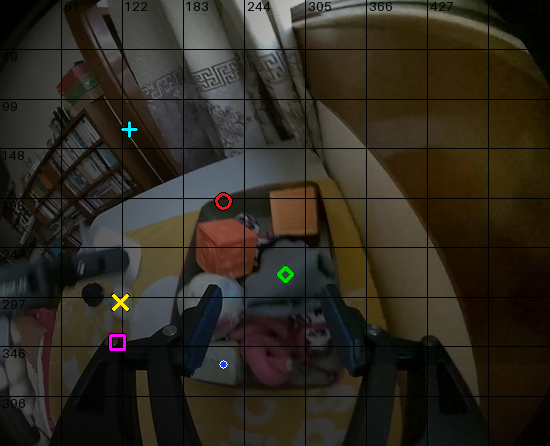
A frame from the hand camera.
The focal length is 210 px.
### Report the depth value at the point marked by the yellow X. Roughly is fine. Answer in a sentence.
Relative to the camera, the point marked by the yellow X sits at a depth of 274 mm.

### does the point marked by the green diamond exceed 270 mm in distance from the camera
No.

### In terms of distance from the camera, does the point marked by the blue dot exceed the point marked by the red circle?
No.

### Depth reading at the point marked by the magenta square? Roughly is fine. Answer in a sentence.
Looking through the camera, the point marked by the magenta square is about 61 mm away.

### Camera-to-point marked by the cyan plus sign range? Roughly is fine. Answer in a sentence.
Measured from the camera, the point marked by the cyan plus sign is 1117 mm away.

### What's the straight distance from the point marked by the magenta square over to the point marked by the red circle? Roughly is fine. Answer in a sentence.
The real-world distance between the point marked by the magenta square and the point marked by the red circle is approximately 261 mm.

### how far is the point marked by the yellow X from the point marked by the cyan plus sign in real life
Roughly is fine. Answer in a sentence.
The point marked by the cyan plus sign and the point marked by the yellow X are 1424 mm apart.

